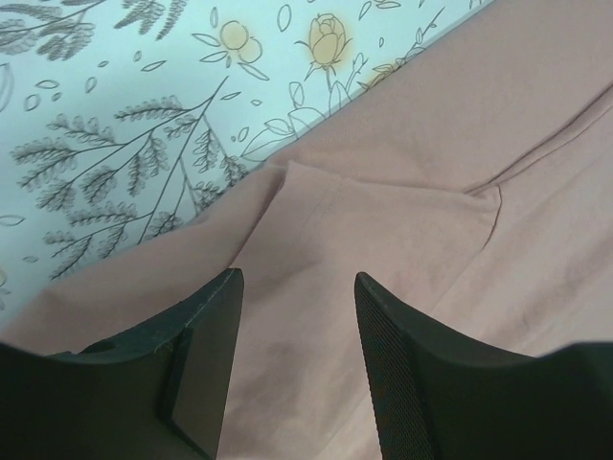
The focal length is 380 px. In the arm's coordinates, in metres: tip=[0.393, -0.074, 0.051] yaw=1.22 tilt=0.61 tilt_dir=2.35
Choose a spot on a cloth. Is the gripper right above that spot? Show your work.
Cloth: at (465, 192)
Where the gripper would land: (280, 254)
Error right in the picture ≈ 0.103 m
Error up in the picture ≈ 0.022 m
Picture right, in the arm's axes = (cos(yaw), sin(yaw)) = (cos(1.22), sin(1.22)) = (0.344, 0.939)
Picture up, in the arm's axes = (-sin(yaw), cos(yaw)) = (-0.939, 0.344)
Move = error right × picture right + error up × picture up = 0.103 × (0.344, 0.939) + 0.022 × (-0.939, 0.344) = (0.015, 0.104) m
New position = tip + move = (0.393, -0.074) + (0.015, 0.104) = (0.408, 0.030) m
Distance to move = √(0.015² + 0.104²) = 0.105 m
Lined up (within 0.02 m)? 0.105 ≥ 0.02, so no
